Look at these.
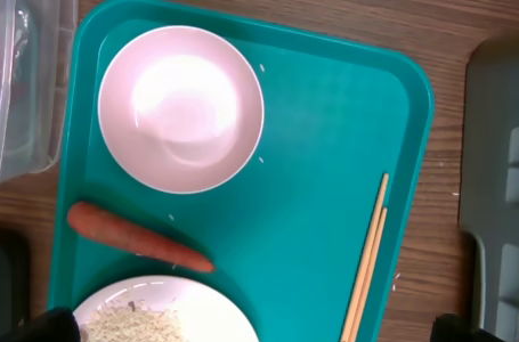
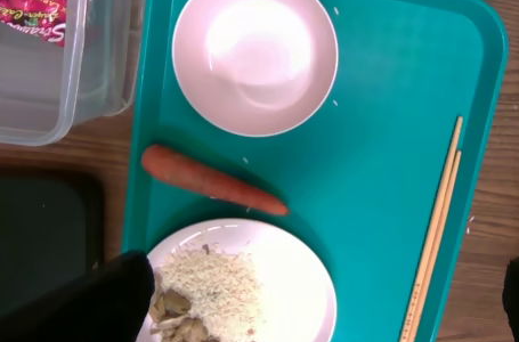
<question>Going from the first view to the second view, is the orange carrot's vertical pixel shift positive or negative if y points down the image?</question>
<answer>Negative.</answer>
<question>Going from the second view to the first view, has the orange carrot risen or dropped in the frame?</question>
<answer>Dropped.</answer>
